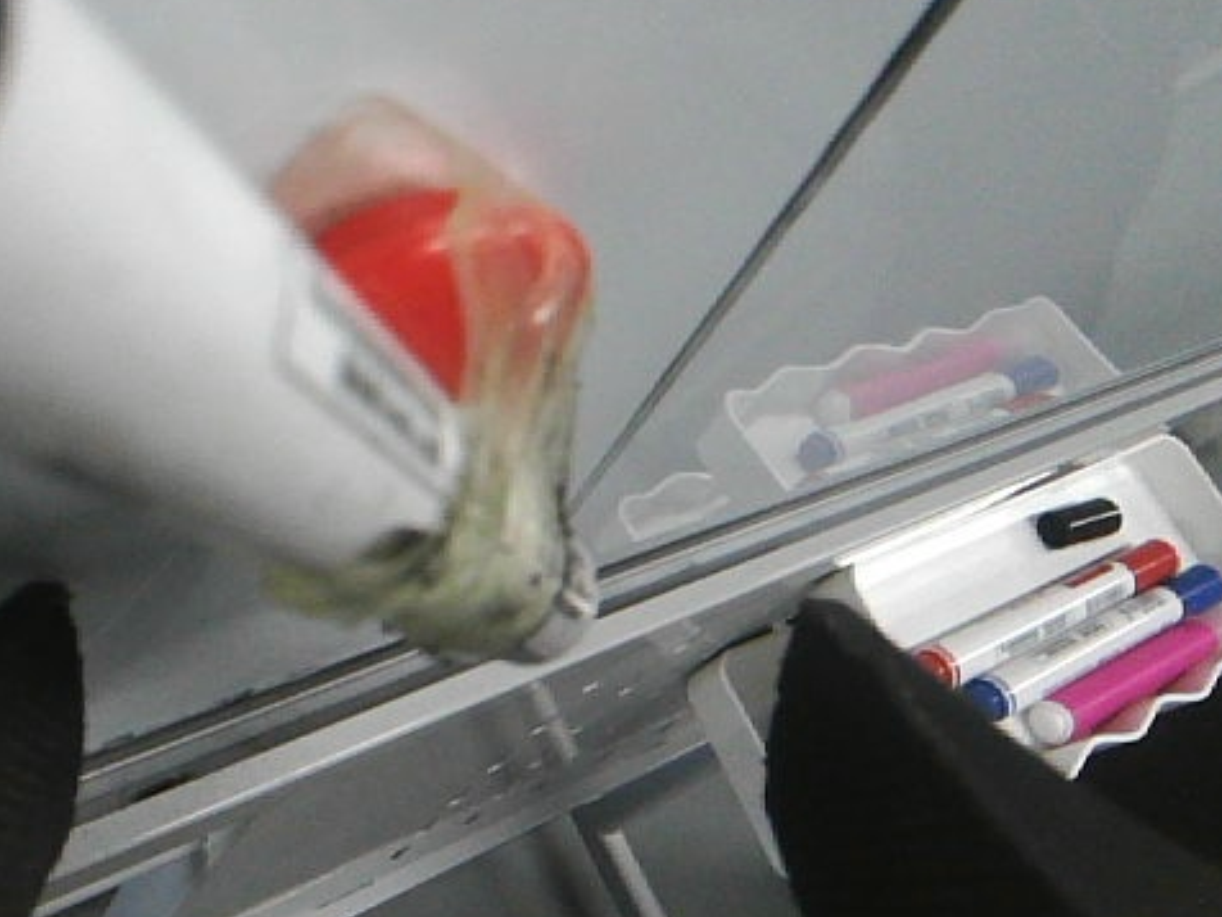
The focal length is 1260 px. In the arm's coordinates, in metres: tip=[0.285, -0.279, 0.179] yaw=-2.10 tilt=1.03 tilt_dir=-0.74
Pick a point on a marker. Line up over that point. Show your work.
Marker: at (1017, 628)
Spot straight below the gripper: (436, 681)
Error right in the image ≈ 0.306 m
Error up in the image ≈ 0.143 m
Image right, in the arm's axes = (cos(yaw), sin(yaw)) = (cos(-2.10), sin(-2.10)) = (-0.505, -0.863)
Image up, in the arm's axes = (-sin(yaw), cos(yaw)) = (0.863, -0.505)
Move = error right * image right + error up * image up = 0.306 * (-0.505, -0.863) + 0.143 * (0.863, -0.505) = (-0.031, -0.336) m
Target = tip + move = (0.285, -0.279) + (-0.031, -0.336) = (0.254, -0.615) m
Distance to move = sqrt((-0.031)^2 + (-0.336)^2) = 0.337 m
Lined up to begin with (within 0.02 m)? 0.337 >= 0.02, so no
